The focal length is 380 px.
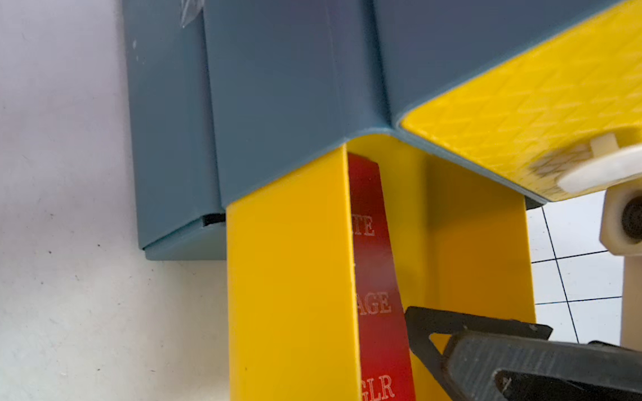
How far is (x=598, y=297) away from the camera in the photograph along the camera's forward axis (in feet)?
1.658

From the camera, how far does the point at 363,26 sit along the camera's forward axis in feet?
0.331

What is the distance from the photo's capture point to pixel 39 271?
0.155 m

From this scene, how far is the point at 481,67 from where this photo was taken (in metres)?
0.083

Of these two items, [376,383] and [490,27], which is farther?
[376,383]

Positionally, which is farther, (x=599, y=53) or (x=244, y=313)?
(x=244, y=313)

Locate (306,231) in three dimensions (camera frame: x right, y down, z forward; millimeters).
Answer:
(-4, 9, 106)

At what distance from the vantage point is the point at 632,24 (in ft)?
0.252

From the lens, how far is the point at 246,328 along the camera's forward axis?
118 mm

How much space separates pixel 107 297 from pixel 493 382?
0.545ft

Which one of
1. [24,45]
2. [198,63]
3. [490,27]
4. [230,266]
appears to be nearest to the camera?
[490,27]

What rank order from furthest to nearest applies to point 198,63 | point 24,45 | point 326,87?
1. point 24,45
2. point 198,63
3. point 326,87

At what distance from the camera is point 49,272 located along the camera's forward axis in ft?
0.519

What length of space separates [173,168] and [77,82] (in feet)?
0.256

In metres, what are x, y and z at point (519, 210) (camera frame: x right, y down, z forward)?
(0.120, 0.007, 0.236)

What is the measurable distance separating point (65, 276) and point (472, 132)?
0.561 ft

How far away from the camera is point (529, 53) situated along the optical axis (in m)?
0.079

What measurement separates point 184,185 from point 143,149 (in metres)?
0.050

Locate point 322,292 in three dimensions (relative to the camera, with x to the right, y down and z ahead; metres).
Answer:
(0.000, 0.023, 0.100)

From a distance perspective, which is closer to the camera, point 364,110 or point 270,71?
point 364,110

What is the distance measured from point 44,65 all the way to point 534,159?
213 millimetres

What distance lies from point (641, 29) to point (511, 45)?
0.024 metres

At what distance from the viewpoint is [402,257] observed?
23.5cm
